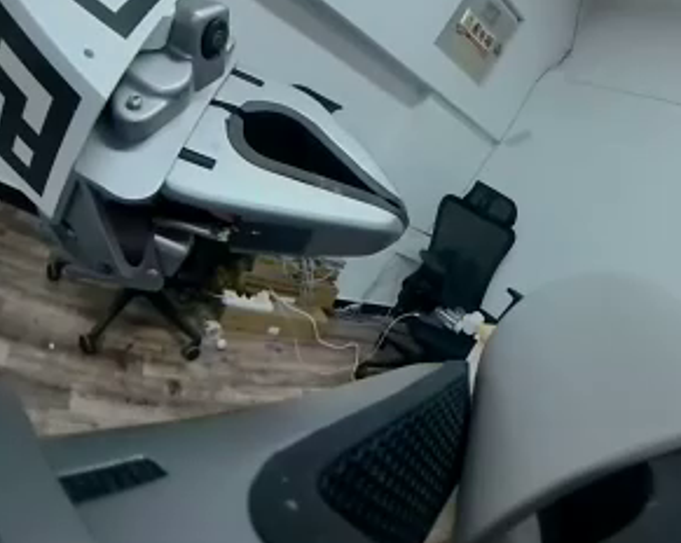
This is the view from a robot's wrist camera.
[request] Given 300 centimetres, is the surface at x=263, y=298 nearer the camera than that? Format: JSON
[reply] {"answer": true}
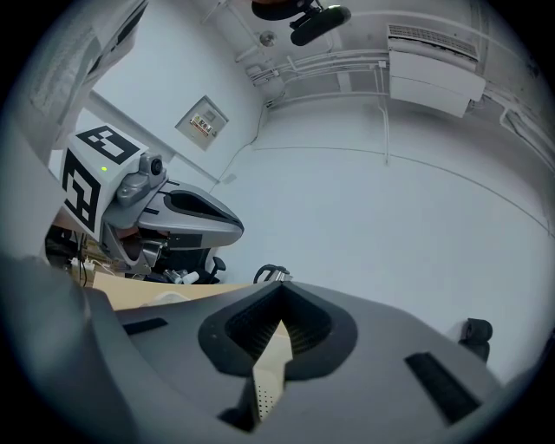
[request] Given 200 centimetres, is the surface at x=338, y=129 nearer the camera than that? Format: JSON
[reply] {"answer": true}
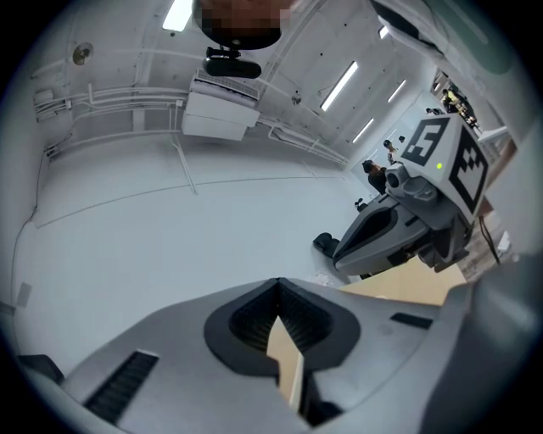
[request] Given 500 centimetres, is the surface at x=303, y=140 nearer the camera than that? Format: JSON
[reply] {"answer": true}
